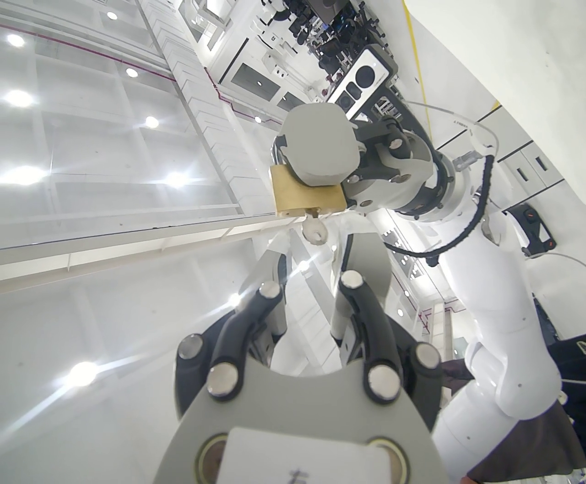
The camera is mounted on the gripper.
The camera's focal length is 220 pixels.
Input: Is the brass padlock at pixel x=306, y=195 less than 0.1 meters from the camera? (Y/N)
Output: N
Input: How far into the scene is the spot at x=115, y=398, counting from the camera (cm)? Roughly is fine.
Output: about 190 centimeters
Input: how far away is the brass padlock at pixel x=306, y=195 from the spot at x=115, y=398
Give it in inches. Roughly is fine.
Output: about 116 inches
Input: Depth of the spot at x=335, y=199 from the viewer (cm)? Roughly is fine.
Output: about 15 centimeters
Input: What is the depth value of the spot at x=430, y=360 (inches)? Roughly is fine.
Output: about 3 inches
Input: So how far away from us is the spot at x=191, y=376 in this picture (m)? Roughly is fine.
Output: about 0.07 meters
